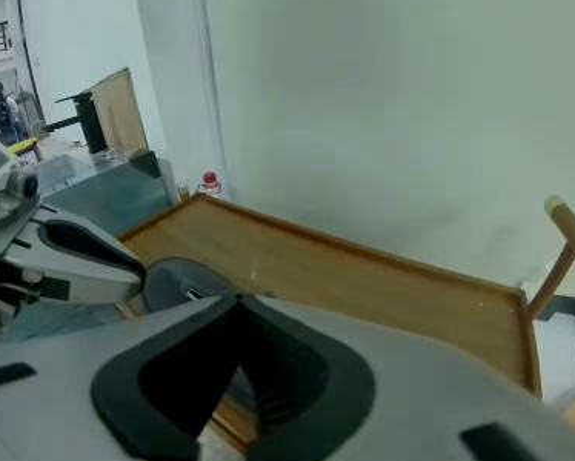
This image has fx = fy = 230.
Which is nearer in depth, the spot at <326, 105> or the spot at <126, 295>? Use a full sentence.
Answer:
The spot at <326, 105> and the spot at <126, 295> differ in depth, and the closer of them is the spot at <126, 295>.
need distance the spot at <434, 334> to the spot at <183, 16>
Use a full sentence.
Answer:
Measured point to point, the spot at <434, 334> and the spot at <183, 16> are 29.0 in apart.
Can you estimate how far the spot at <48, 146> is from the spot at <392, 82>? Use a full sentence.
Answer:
Going straight from the spot at <392, 82> to the spot at <48, 146> covers 76.3 in.
